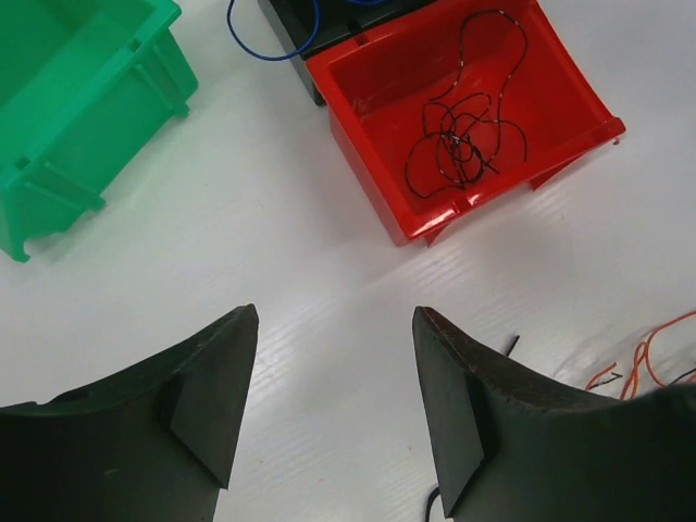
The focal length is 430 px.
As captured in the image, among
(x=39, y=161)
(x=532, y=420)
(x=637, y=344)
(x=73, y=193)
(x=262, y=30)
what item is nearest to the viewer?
(x=532, y=420)

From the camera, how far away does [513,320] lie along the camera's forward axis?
293mm

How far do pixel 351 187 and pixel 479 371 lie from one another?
0.236 meters

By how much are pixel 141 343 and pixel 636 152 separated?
1.253ft

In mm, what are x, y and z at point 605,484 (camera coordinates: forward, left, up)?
(43, -26, -22)

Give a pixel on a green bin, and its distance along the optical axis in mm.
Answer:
(76, 98), 232 mm

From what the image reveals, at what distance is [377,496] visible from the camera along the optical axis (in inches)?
10.78

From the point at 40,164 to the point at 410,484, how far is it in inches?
11.46

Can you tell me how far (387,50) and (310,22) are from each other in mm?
47

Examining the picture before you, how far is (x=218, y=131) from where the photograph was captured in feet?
1.024

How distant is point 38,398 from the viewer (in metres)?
0.280

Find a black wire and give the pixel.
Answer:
[462,136]

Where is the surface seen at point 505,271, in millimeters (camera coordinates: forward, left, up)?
(299, -108, -3)

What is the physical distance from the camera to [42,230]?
272 millimetres

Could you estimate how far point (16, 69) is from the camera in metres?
0.297

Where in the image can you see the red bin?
(375, 179)

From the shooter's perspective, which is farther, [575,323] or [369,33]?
[575,323]

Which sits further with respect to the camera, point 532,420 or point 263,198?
point 263,198

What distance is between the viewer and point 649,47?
329 millimetres

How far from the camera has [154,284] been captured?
0.963 feet
